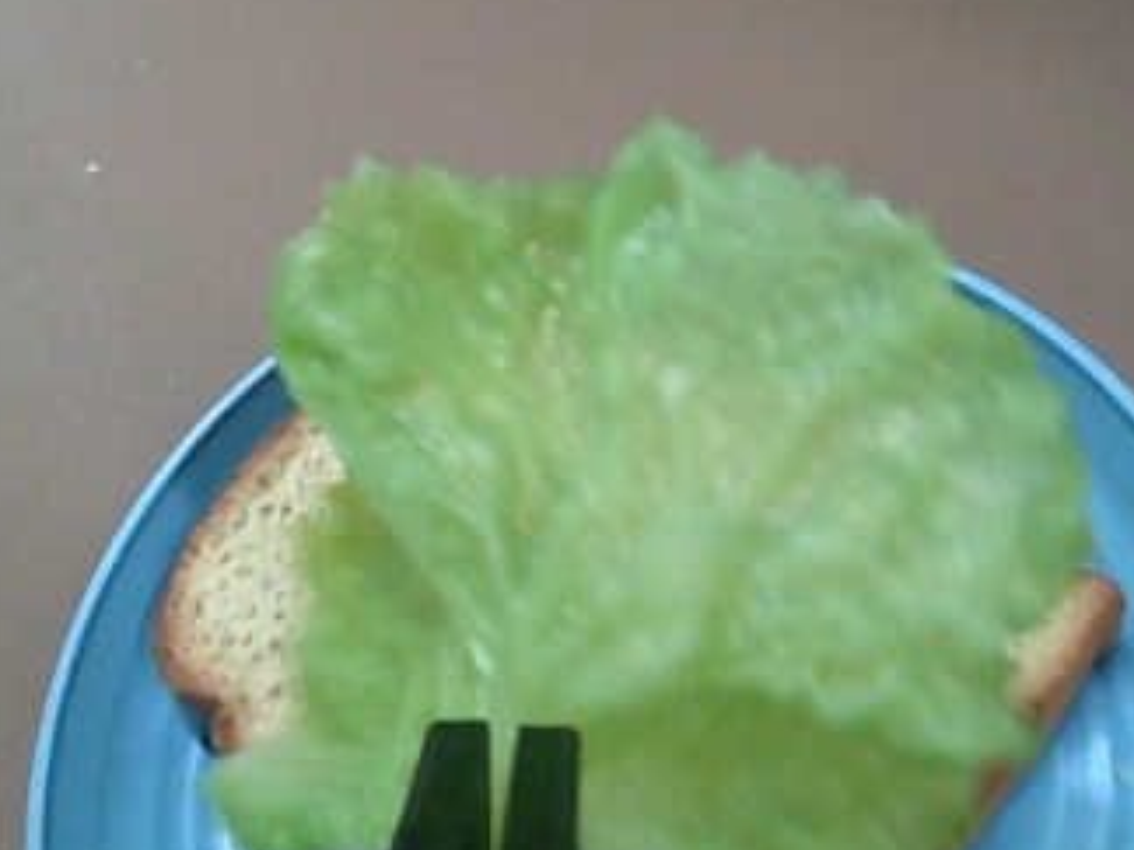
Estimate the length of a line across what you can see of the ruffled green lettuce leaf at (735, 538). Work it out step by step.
Actual span ≈ 9.3 cm
Edges: (347, 470), (1061, 596)
Span in pixels = √((1061 - 347)² + (596 - 470)²) = 725 px
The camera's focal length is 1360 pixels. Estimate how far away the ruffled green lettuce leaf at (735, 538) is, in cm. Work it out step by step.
Distance from the camera = focal length · actual span / span in pixels = 1360 · 9.3 / 725 = 17.4 cm
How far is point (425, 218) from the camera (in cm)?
19.1
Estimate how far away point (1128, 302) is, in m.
0.274
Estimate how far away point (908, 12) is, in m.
0.338
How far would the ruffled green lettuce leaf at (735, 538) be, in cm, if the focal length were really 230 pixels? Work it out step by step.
Distance from the camera = focal length · actual span / span in pixels = 230 · 9.3 / 725 = 3.0 cm
